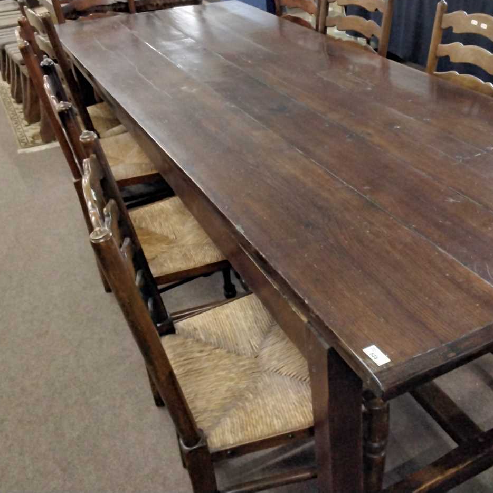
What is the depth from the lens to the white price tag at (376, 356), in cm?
76.0
